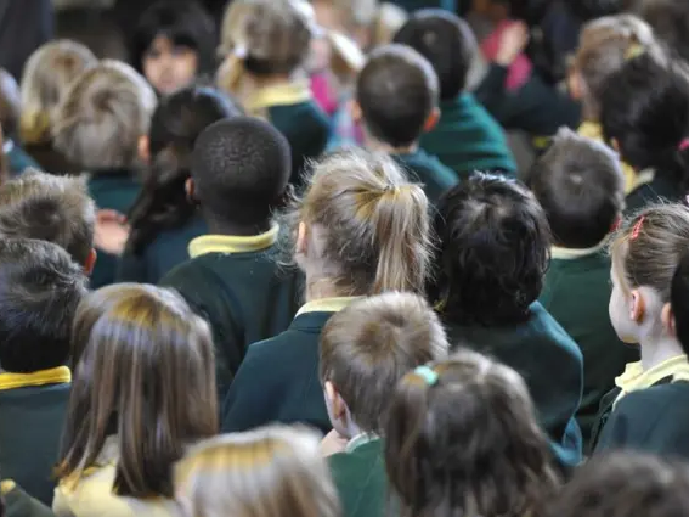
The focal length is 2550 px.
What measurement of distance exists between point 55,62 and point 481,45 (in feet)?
16.2

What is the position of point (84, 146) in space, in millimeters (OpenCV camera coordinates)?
(-702, -302, 6882)

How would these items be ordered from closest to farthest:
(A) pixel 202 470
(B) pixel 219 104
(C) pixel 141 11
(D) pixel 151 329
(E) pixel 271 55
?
(A) pixel 202 470
(D) pixel 151 329
(B) pixel 219 104
(E) pixel 271 55
(C) pixel 141 11

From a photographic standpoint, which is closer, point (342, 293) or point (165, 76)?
point (342, 293)

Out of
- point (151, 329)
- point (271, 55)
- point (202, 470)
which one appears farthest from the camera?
point (271, 55)

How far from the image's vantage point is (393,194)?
14.8 ft

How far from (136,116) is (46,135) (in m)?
1.20

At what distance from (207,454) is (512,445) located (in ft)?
1.33

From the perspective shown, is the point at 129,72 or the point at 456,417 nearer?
the point at 456,417

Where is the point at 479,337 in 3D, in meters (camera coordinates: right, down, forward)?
(0.23, 0.14, 4.39)

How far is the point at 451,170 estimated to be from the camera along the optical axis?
25.1 ft

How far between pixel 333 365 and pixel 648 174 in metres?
2.66

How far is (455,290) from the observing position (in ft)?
14.6

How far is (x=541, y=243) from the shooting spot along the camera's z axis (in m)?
4.43

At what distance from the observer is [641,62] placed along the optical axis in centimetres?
634

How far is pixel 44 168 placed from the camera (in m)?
8.22

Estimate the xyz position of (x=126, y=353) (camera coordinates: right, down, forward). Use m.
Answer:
(-0.32, 0.14, 3.72)

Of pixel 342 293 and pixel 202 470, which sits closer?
pixel 202 470

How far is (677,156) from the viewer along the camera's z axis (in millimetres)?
6188

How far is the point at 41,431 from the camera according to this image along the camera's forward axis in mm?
4105

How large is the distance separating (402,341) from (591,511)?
45.1 inches

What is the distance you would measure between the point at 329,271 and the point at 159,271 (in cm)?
151

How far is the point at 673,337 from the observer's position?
418cm
